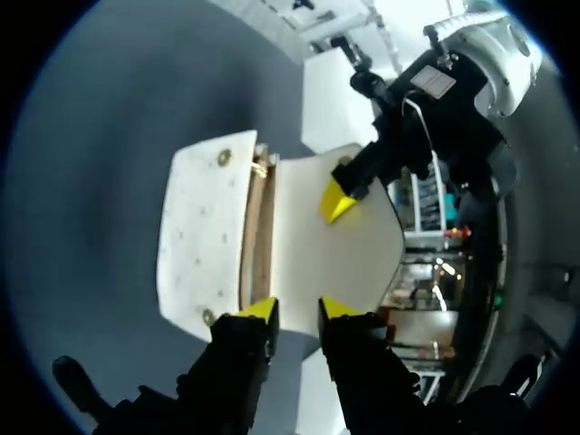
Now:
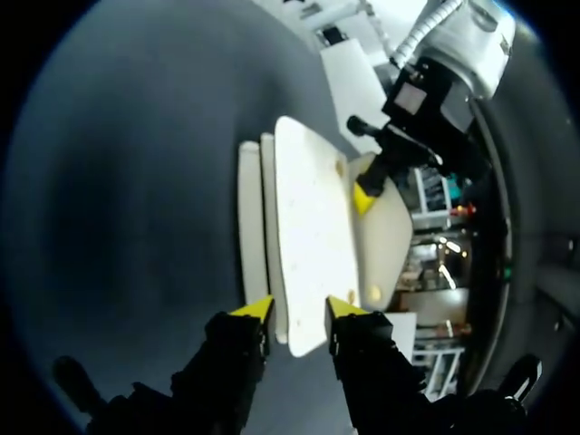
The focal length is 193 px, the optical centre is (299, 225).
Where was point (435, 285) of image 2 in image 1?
[425, 306]
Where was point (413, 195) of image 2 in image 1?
[410, 213]
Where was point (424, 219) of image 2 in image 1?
[417, 238]
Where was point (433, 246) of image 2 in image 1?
[429, 267]
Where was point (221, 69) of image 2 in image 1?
[167, 96]
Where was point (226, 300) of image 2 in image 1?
[141, 274]
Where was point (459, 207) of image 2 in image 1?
[454, 229]
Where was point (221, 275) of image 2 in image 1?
[139, 256]
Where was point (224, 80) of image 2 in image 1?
[167, 106]
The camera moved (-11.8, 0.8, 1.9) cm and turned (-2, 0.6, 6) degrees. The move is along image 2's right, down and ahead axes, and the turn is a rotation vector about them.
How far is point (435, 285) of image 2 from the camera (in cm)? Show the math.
In image 1: (425, 306)
Lens distortion: too large to triangulate
Estimated depth: about 308.2 cm
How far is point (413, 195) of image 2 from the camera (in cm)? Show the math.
In image 1: (410, 213)
Lens distortion: too large to triangulate
Estimated depth: about 235.1 cm
